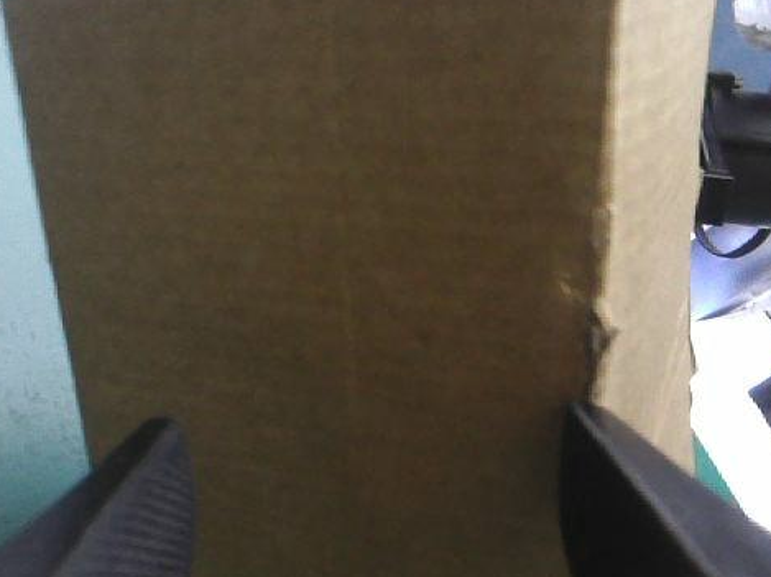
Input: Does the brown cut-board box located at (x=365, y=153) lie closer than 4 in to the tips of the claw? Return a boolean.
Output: true
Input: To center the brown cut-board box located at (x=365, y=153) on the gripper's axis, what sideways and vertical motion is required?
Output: left 0.1 in; up 1.7 in
